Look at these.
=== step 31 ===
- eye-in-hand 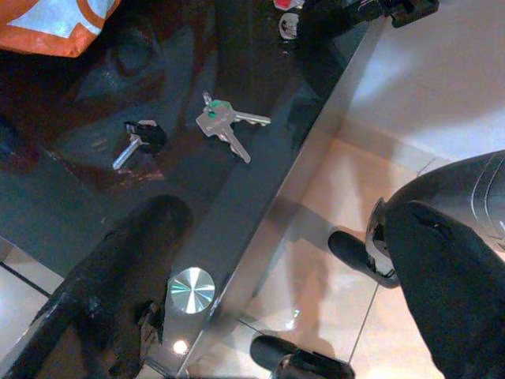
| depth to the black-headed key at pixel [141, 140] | 9.4 inches |
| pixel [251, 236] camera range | 8.9 inches |
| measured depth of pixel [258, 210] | 9.1 inches |
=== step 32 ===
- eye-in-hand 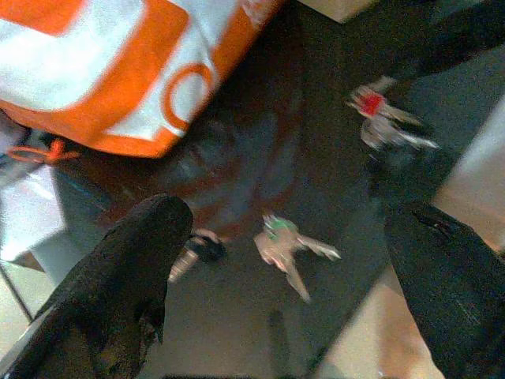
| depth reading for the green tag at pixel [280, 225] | 9.6 inches |
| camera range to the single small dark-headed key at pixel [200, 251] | 9.9 inches |
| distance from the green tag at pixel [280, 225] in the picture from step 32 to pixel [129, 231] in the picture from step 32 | 7.0 inches |
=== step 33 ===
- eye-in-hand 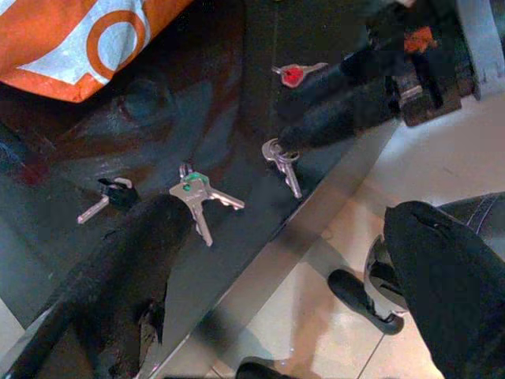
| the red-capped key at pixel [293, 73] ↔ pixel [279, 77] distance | 0.5 inches |
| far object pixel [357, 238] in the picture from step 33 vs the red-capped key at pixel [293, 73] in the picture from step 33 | pixel [357, 238] in the picture from step 33 |
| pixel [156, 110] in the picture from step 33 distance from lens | 11.2 inches |
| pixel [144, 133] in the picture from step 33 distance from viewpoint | 10.7 inches |
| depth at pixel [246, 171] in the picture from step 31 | 9.5 inches |
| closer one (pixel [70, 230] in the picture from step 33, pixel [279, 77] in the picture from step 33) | pixel [70, 230] in the picture from step 33 |
